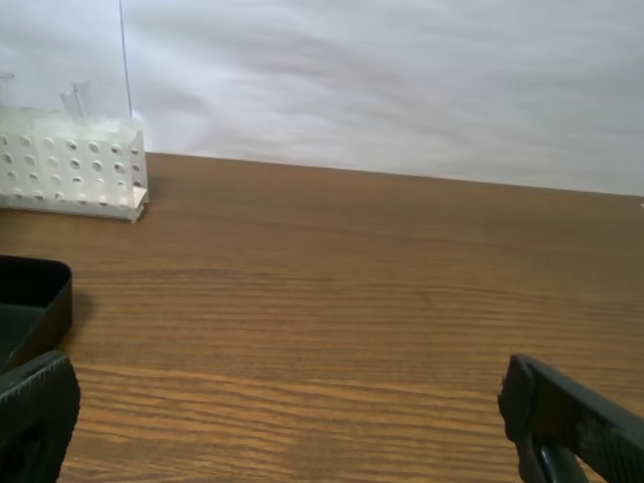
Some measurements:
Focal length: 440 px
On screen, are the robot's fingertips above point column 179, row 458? Yes.
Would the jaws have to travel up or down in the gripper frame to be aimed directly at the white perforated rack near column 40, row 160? It's down.
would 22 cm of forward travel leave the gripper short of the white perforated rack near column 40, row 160 yes
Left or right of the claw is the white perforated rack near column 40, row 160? Pretty sure it's left.
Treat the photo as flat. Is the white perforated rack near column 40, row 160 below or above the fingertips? The white perforated rack near column 40, row 160 appears above the fingertips in the photo.
